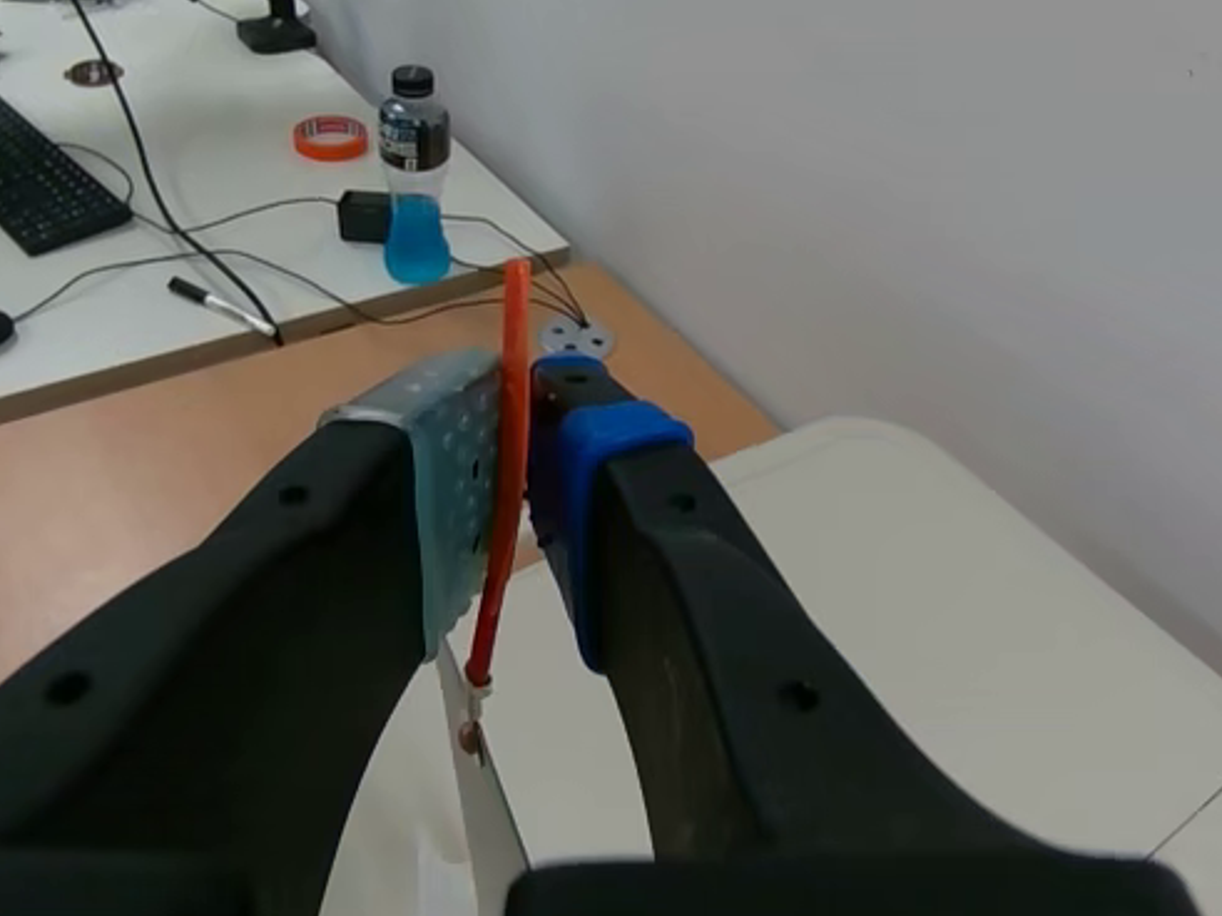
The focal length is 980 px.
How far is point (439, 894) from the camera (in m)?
0.367
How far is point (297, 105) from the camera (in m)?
1.303
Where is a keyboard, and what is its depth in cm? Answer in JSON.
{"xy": [26, 182], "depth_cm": 105.9}
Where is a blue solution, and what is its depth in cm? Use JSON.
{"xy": [416, 245], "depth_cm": 101.1}
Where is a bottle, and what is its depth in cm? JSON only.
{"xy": [416, 145], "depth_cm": 92.6}
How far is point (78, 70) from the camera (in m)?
1.315
